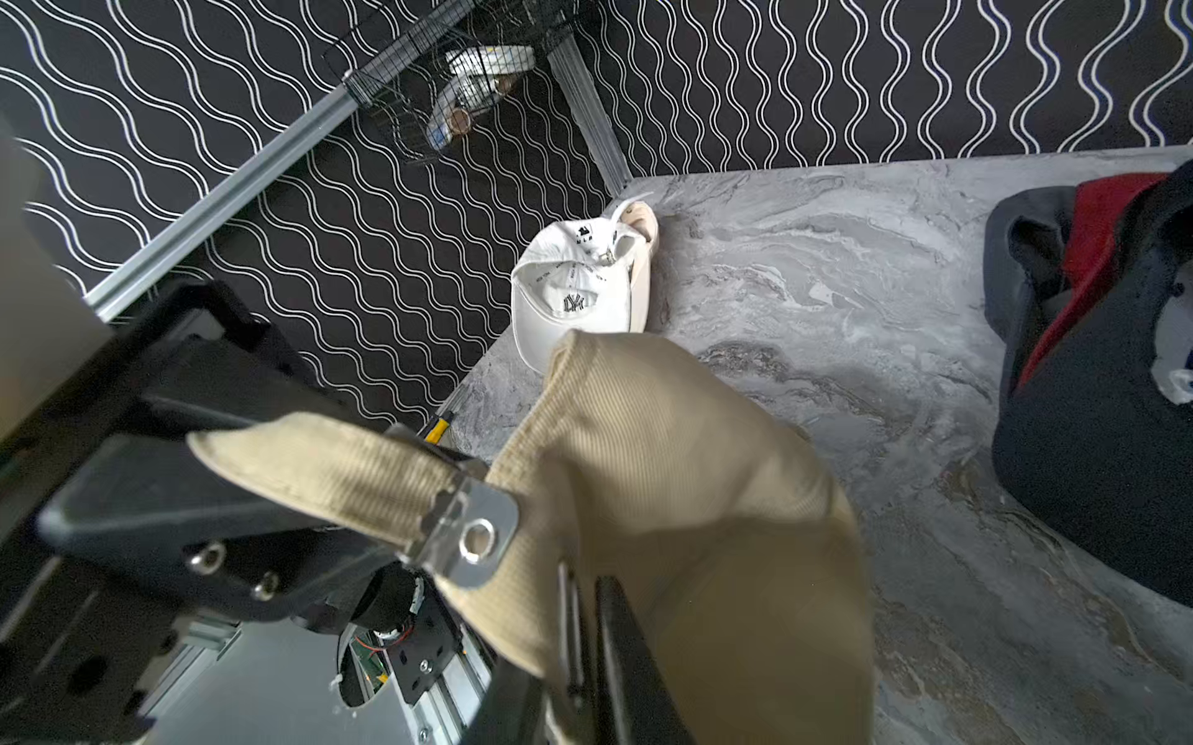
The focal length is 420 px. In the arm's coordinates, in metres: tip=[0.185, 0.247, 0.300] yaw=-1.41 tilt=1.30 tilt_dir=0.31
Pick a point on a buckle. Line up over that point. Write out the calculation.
Buckle: at (474, 535)
Going straight down, the gripper lands at: (581, 602)
Offset right in the picture ≈ -0.009 m
Offset up in the picture ≈ 0.003 m
Picture right, in the arm's axes = (cos(yaw), sin(yaw)) = (cos(-1.41), sin(-1.41)) = (0.160, -0.987)
Picture up, in the arm's axes = (-sin(yaw), cos(yaw)) = (0.987, 0.160)
Move = offset right · picture right + offset up · picture up = -0.009 · (0.160, -0.987) + 0.003 · (0.987, 0.160) = (0.002, 0.009) m
New position = tip + move = (0.185, 0.247) + (0.002, 0.009) = (0.187, 0.256) m
Distance to move = √(0.002² + 0.009²) = 0.009 m
Lined up already (within 0.02 m)? 0.009 < 0.02, so yes
